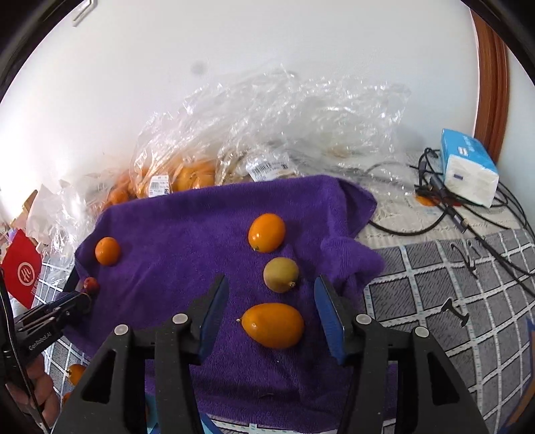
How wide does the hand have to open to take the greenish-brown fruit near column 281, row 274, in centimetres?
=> 2.6
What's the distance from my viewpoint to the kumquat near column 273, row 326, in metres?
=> 0.120
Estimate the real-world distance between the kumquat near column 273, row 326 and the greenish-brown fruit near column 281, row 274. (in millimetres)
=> 41
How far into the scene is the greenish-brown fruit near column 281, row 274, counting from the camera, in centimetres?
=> 15.0
